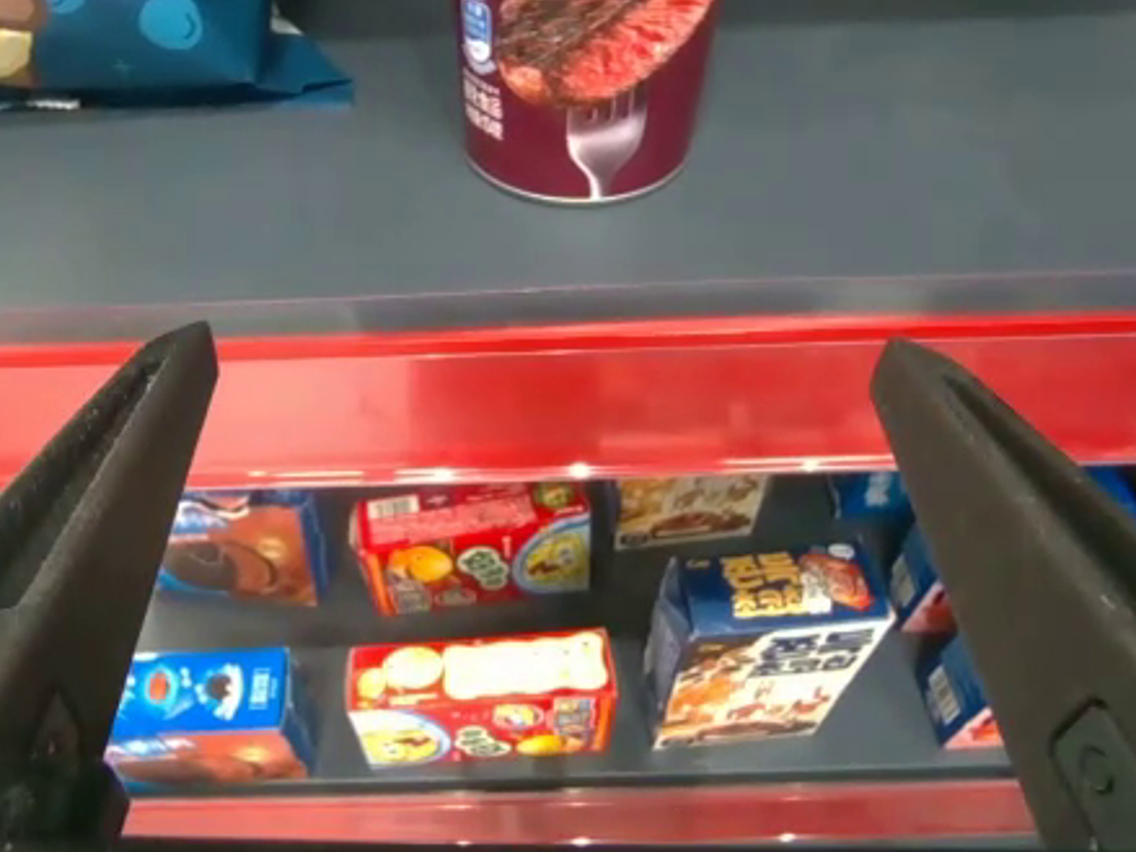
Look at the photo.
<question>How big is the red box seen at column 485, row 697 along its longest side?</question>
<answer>5.7 inches</answer>
